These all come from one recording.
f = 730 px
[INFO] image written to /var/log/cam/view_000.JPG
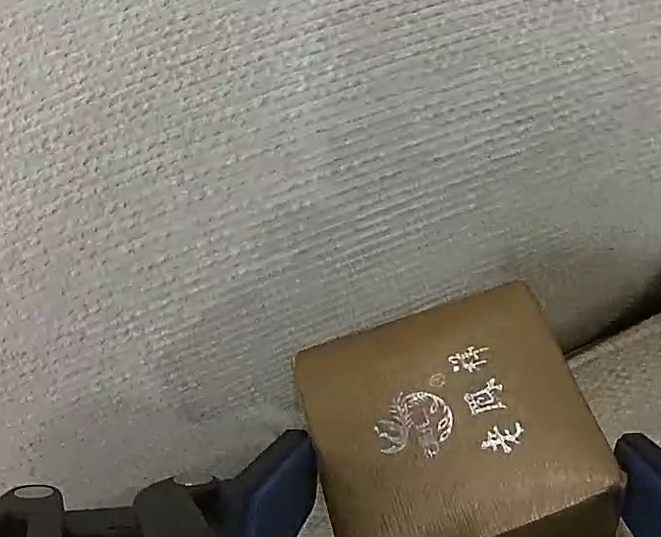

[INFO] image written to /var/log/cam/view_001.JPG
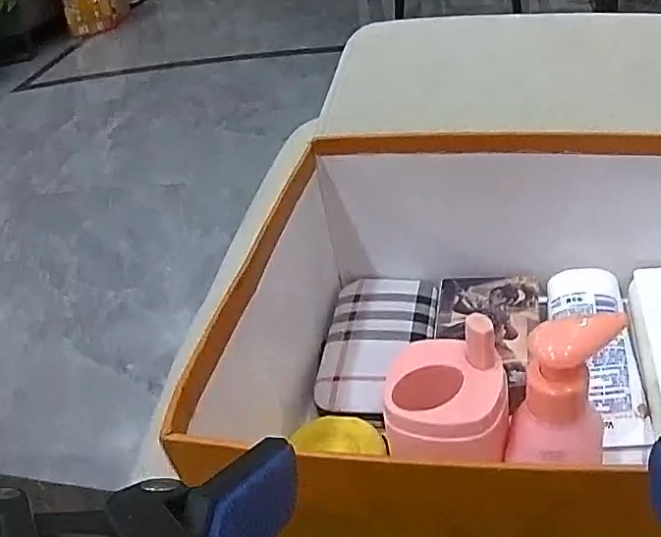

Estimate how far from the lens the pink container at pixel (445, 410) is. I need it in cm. 28.8
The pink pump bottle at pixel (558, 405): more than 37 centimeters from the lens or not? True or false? False.
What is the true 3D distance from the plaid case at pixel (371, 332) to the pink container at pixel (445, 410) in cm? 12.5
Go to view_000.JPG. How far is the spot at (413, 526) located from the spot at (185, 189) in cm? 8.9
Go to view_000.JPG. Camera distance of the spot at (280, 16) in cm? 16.0
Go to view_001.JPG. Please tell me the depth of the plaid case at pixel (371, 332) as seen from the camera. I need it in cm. 40.9
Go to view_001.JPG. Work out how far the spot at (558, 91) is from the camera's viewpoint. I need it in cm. 53.6
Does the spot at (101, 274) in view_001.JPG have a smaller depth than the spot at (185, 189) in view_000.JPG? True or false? False.
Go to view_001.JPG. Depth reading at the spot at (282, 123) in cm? 179.9
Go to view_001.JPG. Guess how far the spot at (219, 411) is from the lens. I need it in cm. 29.0
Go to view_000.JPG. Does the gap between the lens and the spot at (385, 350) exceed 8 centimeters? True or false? True.
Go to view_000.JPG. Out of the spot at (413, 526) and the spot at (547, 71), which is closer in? spot at (413, 526)
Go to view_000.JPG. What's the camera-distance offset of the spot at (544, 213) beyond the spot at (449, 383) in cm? 4.8
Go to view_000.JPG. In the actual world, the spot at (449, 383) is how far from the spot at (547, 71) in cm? 8.4
